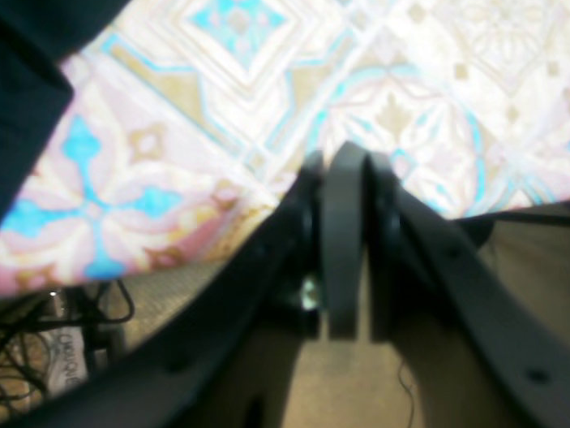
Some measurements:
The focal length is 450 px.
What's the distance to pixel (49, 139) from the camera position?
Roughly 17.0 centimeters from the viewpoint.
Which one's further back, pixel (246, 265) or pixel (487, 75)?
That's pixel (487, 75).
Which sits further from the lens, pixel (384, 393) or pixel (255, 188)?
Probably pixel (384, 393).
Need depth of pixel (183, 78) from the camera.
About 17.6 centimeters.
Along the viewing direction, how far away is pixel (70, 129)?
Looks like 17.1 centimeters.
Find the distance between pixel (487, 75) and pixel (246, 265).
Approximately 17.4 centimeters.
